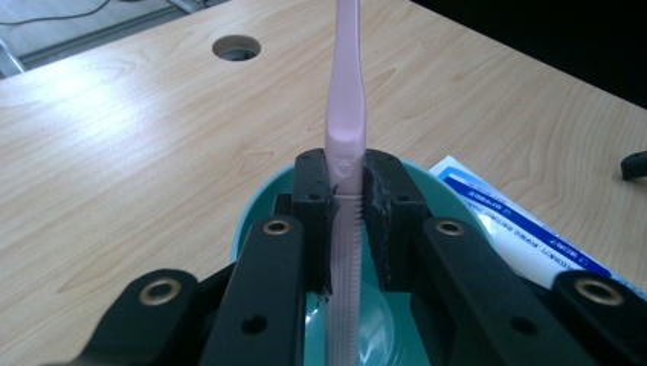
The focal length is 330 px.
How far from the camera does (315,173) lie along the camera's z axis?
0.090 metres

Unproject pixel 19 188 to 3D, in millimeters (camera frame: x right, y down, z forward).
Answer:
(-202, 3, 218)

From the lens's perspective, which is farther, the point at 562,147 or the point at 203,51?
the point at 203,51

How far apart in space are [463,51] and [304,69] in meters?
0.190

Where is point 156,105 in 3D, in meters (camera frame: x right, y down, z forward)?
(-0.141, -0.065, 0.277)

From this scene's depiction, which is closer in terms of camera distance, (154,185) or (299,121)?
(154,185)

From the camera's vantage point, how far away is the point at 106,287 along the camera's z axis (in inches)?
7.34

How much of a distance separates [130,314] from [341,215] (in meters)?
0.058

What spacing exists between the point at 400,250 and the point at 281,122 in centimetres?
21.7

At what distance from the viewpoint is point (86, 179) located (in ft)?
0.746

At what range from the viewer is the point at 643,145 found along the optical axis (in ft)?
1.018

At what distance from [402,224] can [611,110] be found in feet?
1.280

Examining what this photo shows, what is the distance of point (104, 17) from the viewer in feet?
4.474

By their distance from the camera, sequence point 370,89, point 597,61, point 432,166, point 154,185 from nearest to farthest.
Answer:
1. point 154,185
2. point 432,166
3. point 370,89
4. point 597,61

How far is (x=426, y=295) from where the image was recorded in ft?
0.249

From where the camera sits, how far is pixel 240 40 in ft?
1.164

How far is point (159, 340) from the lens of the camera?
51 millimetres

